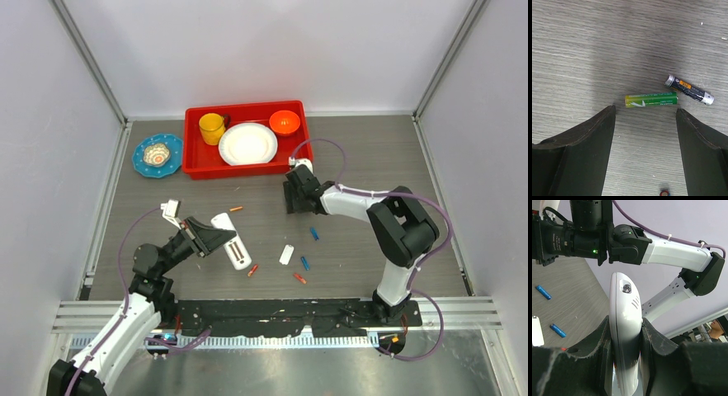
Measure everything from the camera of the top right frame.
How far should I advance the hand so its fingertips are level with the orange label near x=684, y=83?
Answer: 1.0 cm
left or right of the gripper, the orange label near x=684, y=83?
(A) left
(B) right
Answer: B
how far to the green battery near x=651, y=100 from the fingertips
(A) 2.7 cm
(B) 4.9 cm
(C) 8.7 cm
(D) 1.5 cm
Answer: D
